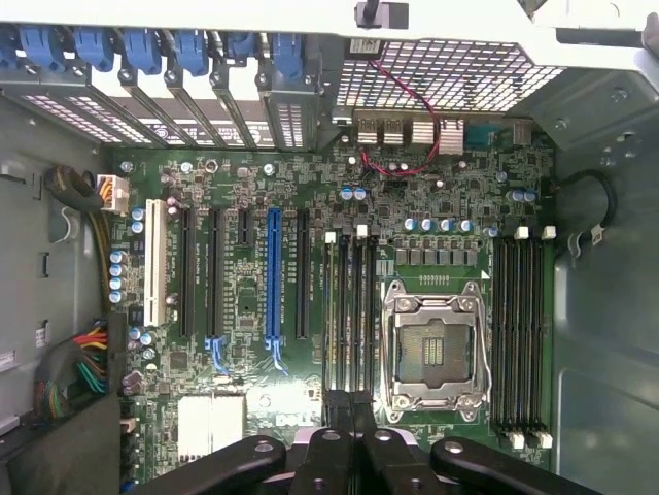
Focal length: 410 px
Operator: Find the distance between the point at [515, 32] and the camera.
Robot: 14.7 cm
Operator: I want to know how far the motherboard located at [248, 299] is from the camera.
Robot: 29.1 cm
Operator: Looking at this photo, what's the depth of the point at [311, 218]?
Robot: 29.4 cm
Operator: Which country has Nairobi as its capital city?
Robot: Kenya
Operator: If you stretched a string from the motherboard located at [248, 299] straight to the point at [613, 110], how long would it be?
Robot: 24.3 cm
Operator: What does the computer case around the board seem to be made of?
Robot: Grey metal
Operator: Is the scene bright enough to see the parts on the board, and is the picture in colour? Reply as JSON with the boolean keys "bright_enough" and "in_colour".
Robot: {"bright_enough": true, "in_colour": true}
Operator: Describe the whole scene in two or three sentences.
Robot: The photo looks down into an open computer case with a green circuit board mounted inside. The board has a processor socket, memory slots on both sides of it and a row of expansion slots, while bundles of coloured wires run along the left. Black gripper parts reach in from the bottom edge.
